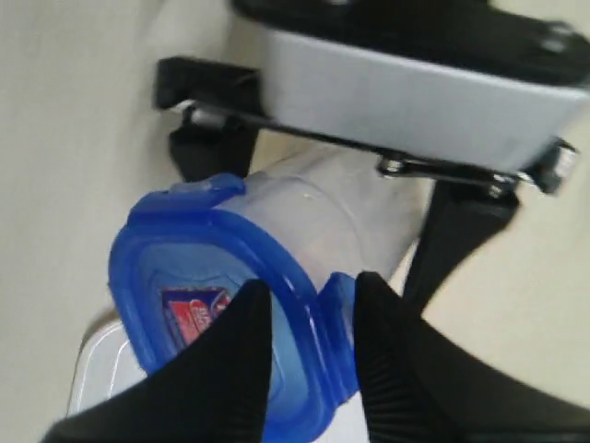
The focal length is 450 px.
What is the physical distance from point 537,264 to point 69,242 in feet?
1.147

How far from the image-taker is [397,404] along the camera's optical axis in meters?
0.074

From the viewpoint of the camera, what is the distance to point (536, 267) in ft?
1.242

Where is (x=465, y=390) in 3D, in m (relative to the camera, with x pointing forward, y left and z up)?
(0.063, -0.024, -0.026)

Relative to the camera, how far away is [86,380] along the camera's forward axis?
27.5cm

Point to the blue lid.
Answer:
(202, 305)

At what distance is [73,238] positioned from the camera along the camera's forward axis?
258 mm

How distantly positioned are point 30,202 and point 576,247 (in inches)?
16.06

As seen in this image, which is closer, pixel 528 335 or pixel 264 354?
pixel 264 354

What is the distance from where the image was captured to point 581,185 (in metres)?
0.376

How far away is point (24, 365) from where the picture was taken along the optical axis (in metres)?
0.263

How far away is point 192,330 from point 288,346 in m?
0.037

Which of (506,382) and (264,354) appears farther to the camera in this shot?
(264,354)

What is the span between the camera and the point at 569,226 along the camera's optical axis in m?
0.381

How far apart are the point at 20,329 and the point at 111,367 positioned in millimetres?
55

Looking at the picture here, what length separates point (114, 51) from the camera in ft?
0.808

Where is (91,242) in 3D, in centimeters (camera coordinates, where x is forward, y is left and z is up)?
(26.1, 11.5, -2.2)

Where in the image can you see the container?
(340,217)

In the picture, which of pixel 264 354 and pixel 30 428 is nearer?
pixel 264 354
